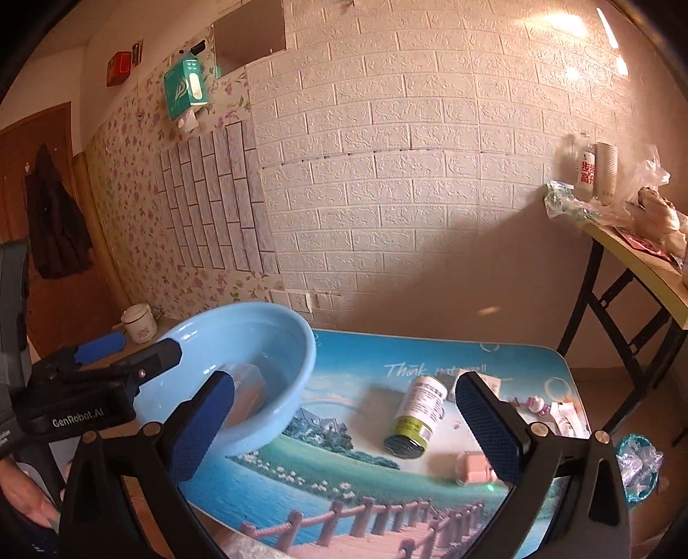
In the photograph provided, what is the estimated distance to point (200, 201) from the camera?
0.93m

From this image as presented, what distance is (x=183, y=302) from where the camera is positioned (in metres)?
1.33

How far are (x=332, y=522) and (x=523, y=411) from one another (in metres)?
0.27

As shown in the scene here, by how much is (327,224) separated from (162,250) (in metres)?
0.99

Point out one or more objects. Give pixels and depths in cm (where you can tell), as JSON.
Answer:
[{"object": "basin", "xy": [301, 344]}, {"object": "pink box", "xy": [473, 467], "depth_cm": 19.6}, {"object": "folding side table", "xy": [637, 258]}, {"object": "lined bin", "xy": [637, 469]}, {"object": "green-and-white jar", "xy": [417, 415], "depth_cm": 24.5}]

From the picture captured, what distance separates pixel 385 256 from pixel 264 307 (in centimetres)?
52.4

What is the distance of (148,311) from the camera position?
1402 millimetres

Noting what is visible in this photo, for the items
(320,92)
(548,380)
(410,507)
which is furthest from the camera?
(320,92)

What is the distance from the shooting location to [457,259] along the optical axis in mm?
747

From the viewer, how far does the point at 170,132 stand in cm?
78.7

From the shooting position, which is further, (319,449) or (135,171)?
(135,171)

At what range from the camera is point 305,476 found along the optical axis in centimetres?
23.6

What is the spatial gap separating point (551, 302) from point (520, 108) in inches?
24.67

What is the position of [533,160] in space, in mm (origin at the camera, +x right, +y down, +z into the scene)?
(521, -372, 515)

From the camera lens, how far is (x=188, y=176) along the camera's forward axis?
0.88 m

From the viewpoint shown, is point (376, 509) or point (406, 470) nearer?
point (376, 509)

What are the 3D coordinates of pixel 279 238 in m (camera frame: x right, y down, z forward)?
(-0.233, -0.202, 0.910)

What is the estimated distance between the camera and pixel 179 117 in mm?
646
